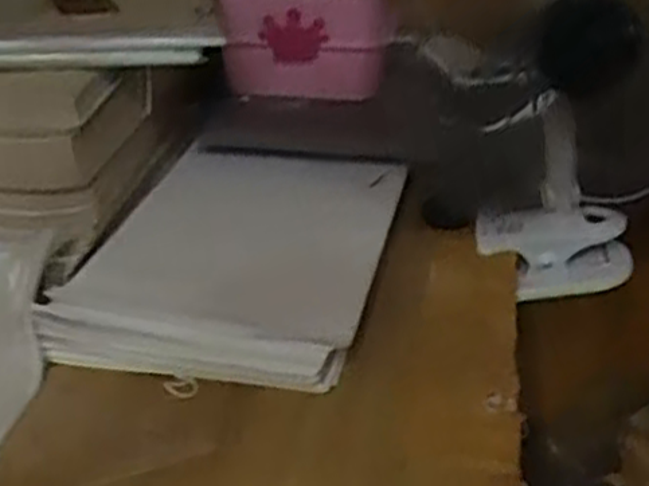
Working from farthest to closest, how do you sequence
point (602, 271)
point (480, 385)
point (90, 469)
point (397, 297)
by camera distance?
point (602, 271) → point (397, 297) → point (480, 385) → point (90, 469)

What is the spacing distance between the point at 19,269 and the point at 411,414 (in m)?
0.342

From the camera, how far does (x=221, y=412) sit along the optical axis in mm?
623

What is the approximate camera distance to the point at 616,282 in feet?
2.722

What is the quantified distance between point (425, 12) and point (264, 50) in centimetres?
17.5

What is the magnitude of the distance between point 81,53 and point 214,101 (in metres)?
0.245

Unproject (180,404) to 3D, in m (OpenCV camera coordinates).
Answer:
(-0.097, 0.109, 0.636)

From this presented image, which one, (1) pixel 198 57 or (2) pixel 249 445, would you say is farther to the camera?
(1) pixel 198 57

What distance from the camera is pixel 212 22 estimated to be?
77.1cm

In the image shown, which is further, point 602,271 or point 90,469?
point 602,271

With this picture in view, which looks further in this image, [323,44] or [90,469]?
[323,44]

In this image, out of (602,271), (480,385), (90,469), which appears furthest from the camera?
(602,271)

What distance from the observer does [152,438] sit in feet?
1.992

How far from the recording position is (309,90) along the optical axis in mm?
932

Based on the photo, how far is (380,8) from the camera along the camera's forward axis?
93.1 cm

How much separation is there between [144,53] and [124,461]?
0.335 metres

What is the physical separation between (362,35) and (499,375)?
407mm

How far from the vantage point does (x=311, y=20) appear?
898mm

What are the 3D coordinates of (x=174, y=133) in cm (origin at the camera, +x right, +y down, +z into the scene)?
(-14.6, -10.6, 91.1)

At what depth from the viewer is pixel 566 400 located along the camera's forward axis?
42.77 inches

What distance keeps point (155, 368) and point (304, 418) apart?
4.67 inches

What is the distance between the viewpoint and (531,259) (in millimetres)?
811

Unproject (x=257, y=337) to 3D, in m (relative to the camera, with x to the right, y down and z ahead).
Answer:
(-0.047, 0.066, 0.655)
